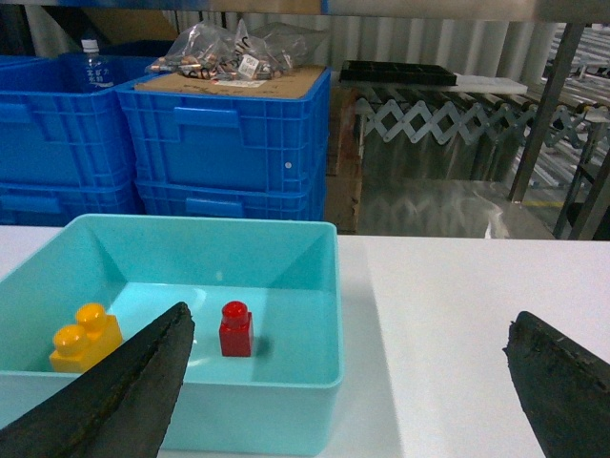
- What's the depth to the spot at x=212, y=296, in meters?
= 0.488
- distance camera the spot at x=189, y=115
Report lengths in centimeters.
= 59.1
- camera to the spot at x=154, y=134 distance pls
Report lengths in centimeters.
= 63.3
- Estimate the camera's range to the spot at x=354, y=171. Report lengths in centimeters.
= 110.4
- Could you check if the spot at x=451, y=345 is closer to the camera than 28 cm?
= Nope.
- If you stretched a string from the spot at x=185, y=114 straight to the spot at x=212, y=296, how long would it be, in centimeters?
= 29.3
